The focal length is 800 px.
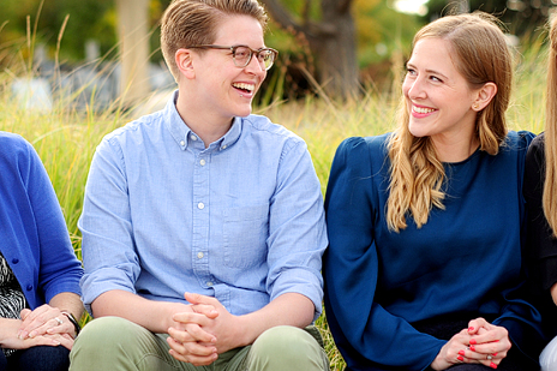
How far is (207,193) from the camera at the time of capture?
232 cm

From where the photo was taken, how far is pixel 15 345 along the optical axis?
82.4 inches

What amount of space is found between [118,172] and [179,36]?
434mm

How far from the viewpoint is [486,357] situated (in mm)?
2098

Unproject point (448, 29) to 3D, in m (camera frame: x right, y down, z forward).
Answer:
(0.49, -0.45, 2.31)

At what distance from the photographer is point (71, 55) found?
27.4 metres

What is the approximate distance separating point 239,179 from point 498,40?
2.82ft

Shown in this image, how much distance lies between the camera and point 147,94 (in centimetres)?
453

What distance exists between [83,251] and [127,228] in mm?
147

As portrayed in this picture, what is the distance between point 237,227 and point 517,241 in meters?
0.80

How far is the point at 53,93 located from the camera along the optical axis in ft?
13.4

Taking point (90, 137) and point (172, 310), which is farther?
point (90, 137)

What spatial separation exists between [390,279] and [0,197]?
1143 mm

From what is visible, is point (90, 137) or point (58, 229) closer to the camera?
point (58, 229)

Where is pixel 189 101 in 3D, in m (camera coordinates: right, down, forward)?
(-0.27, -0.25, 2.38)

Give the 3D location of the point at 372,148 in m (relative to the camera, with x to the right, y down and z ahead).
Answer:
(0.28, -0.11, 2.40)

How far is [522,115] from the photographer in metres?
3.69

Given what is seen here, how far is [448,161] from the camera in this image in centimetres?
238

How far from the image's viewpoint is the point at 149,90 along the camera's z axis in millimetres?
4837

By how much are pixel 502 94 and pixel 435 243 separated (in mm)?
488

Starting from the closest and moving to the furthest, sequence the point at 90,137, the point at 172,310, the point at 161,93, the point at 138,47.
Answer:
the point at 172,310
the point at 90,137
the point at 161,93
the point at 138,47

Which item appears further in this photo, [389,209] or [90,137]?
[90,137]

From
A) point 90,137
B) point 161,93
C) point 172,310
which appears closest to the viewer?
point 172,310
